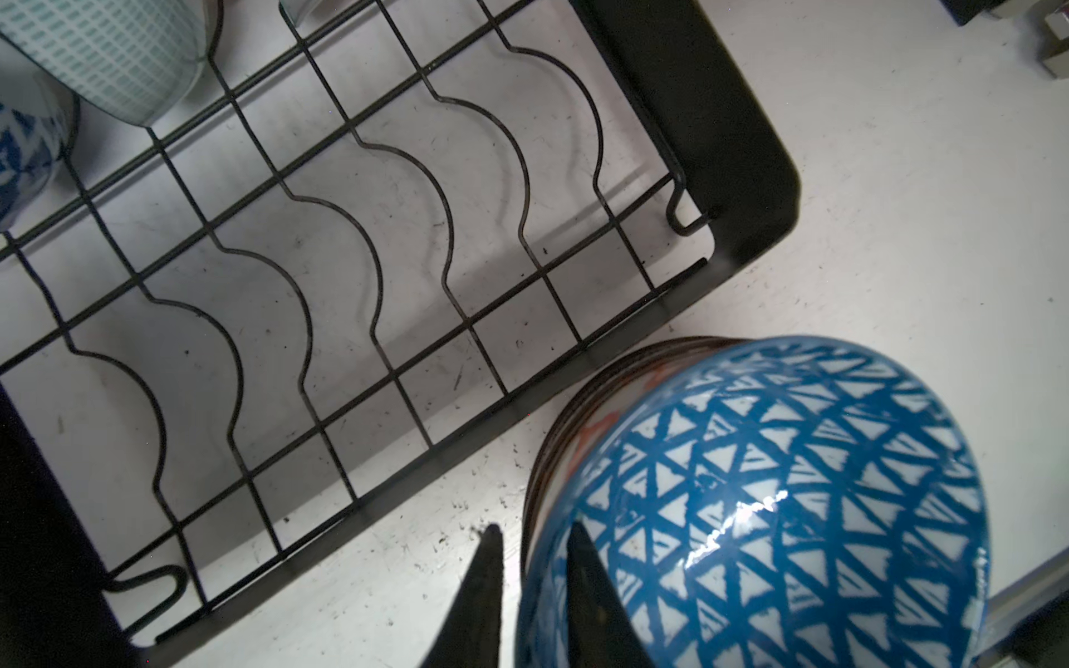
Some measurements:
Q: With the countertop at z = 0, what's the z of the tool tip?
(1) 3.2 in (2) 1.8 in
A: (1) 3.2 in
